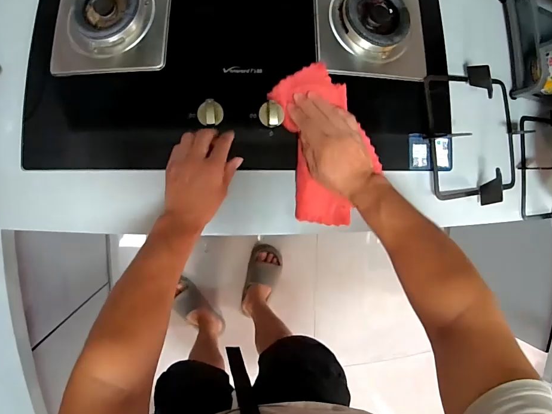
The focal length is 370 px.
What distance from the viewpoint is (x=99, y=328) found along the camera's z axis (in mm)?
311

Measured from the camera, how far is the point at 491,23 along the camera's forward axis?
599 mm

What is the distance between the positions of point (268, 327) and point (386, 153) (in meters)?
0.742

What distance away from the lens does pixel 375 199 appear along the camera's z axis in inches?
19.05

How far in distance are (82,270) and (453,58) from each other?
123.1 cm

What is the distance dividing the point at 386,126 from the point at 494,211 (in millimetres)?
294

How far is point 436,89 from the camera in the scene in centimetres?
58.1

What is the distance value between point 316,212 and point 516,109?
48.1 centimetres

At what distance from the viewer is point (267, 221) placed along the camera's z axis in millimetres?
1244

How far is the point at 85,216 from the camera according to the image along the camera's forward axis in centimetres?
54.4

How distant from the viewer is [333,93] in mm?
558

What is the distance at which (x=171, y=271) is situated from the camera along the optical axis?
0.401 metres

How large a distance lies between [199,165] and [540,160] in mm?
698

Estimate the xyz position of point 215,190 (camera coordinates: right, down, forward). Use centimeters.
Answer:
(-8.0, -2.1, 48.4)

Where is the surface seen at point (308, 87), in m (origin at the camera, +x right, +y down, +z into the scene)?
(0.051, -0.185, 0.550)

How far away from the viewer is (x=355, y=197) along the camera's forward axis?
0.514m

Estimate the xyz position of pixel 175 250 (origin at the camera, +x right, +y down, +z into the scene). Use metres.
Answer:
(-0.119, 0.053, 0.422)

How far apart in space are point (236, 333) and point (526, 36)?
118.3 cm
